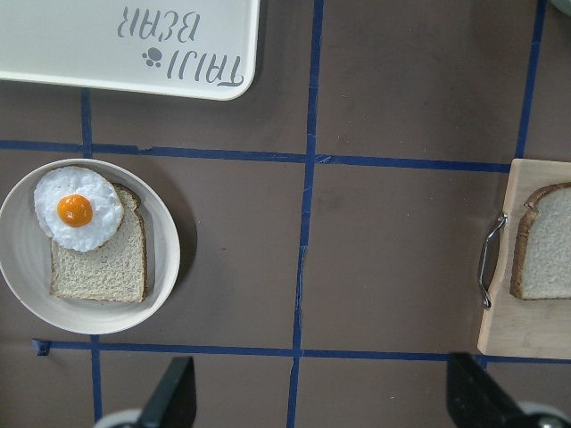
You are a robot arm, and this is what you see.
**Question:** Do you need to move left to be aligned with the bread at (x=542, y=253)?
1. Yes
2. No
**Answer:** 2

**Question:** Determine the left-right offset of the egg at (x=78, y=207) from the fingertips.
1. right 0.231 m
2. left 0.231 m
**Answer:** 2

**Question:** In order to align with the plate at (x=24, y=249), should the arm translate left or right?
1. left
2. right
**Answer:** 1

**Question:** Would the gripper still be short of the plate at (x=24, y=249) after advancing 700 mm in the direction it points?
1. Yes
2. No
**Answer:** 2

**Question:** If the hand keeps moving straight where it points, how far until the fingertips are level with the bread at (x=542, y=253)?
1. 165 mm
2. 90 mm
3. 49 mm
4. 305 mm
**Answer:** 4

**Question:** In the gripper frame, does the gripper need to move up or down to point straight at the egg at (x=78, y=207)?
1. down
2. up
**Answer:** 2

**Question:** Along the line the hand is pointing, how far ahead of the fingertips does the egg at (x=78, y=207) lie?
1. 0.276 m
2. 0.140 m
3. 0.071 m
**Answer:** 1

